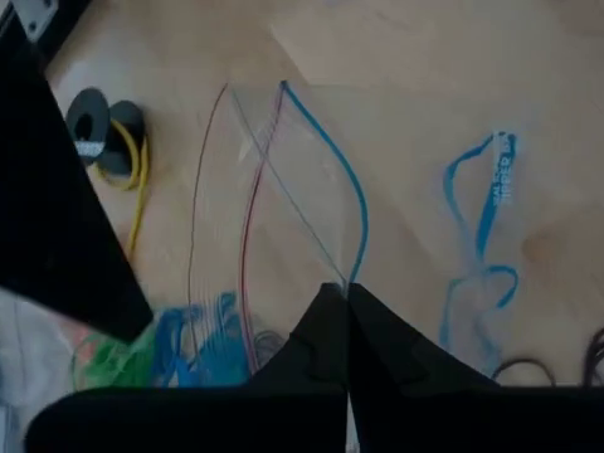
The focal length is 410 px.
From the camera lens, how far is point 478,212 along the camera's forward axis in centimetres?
22.9

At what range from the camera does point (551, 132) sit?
0.212m

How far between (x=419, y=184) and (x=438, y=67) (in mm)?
70

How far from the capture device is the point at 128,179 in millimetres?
365

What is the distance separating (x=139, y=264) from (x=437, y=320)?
0.839ft

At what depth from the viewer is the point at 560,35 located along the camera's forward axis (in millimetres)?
211

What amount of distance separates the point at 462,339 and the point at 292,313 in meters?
0.113

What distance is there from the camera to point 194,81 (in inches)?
13.10

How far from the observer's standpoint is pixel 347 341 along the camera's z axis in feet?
0.245

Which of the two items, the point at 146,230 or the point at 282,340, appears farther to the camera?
the point at 146,230

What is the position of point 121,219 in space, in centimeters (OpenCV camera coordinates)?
(-16.4, -0.6, 37.3)

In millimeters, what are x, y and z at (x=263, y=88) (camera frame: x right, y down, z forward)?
(-28, -101, 300)

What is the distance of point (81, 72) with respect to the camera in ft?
1.324

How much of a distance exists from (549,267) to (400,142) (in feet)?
0.358

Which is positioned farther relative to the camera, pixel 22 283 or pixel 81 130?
pixel 81 130

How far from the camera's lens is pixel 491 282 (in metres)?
0.225

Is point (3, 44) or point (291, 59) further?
point (3, 44)

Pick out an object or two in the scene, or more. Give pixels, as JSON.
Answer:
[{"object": "clear plastic zipper bag", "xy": [410, 214]}]
